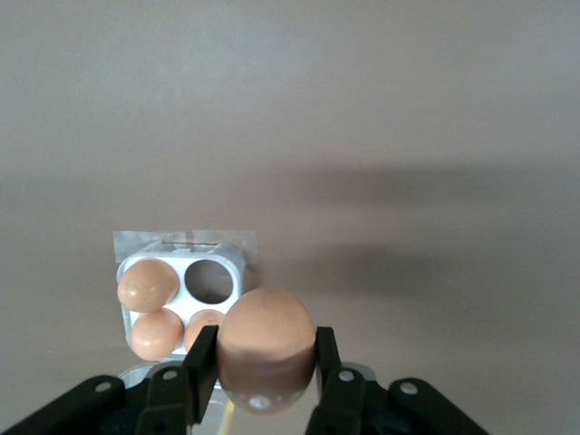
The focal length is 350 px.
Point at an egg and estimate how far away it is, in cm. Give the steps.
Position in the image: (149, 283)
Opposite edges: (132, 265), (161, 306)
Apparent size = √((161 − 132)² + (306 − 265)²) = 50 px
Actual size ≈ 4.0 cm
Depth = focal length × actual size / apparent size = 350 × 4.0 / 50 = 28.0 cm
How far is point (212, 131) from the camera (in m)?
0.286
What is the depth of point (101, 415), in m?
0.100
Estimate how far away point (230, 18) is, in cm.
26.2
